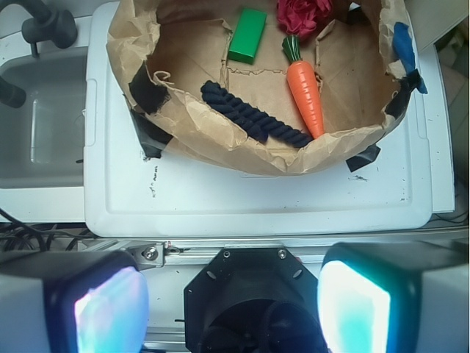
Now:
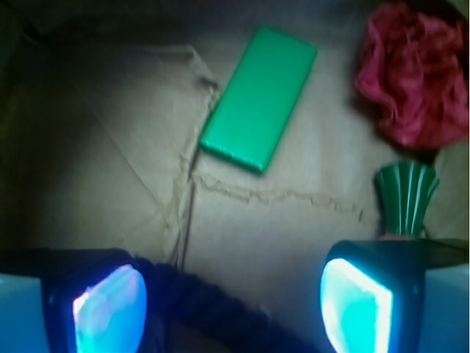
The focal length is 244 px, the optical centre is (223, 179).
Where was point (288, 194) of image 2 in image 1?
[264, 70]
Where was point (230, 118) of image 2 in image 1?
[238, 41]
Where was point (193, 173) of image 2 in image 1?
[227, 66]
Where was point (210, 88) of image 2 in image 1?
[229, 33]
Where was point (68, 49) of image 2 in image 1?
[166, 26]
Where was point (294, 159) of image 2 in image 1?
[264, 57]
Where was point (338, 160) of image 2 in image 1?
[281, 55]
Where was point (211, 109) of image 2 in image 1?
[230, 41]
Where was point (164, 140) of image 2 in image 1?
[213, 56]
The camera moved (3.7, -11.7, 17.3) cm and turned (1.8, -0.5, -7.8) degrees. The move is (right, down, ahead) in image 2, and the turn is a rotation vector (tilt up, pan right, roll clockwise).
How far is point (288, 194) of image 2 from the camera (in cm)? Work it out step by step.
In image 1: (264, 70)
Lens distortion: small
Without the rotation = (264, 70) rotated by (-1.8, 0.5, 7.8) degrees = (279, 85)
Shift in y = 85 - 194 = -109 px
Pixels from centre = 85 - 179 = -94 px
Depth = (focal length * move down - pixels from centre * move ahead) / shift = (244 * (-11.7) - (-94) * 17.3) / (-109) = (-2854.8 - (-1626.2)) / (-109) = -1228.6 / (-109) = 11.3 cm
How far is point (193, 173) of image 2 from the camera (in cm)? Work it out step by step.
In image 1: (227, 66)
Lens distortion: small
Without the rotation = (227, 66) rotated by (-1.8, 0.5, 7.8) degrees = (244, 77)
Shift in y = 77 - 173 = -96 px
Pixels from centre = 77 - 179 = -102 px
Depth = (focal length * move down - pixels from centre * move ahead) / shift = (244 * (-11.7) - (-102) * 17.3) / (-96) = (-2854.8 - (-1764.6)) / (-96) = -1090.2 / (-96) = 11.4 cm
